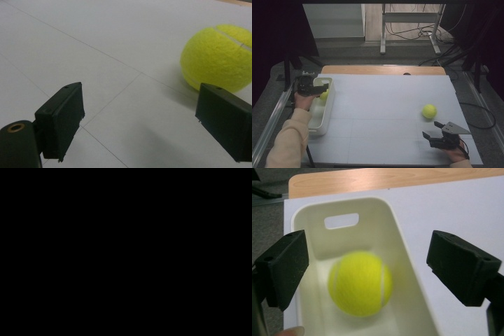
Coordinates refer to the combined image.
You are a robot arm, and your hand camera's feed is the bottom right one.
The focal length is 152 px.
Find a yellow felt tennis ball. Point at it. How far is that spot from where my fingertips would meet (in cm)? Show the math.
Where the fingertips would meet: at (365, 245), depth ~ 10.8 cm
Yellow felt tennis ball: at (360, 283), depth ~ 15.0 cm
Forward = object depth - fingertip depth = 15.0 - 10.8 = 4.2 cm
Right of the fingertips ~ -0.2 cm
Down from the fingertips ~ 3.5 cm
Straight-line distance = sqrt(forward**2 + right**2 + down**2) = sqrt(4.2**2 + (-0.2)**2 + 3.5**2) = 5.5 cm
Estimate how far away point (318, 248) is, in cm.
20.9
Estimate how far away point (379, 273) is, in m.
0.156
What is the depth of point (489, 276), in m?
0.068
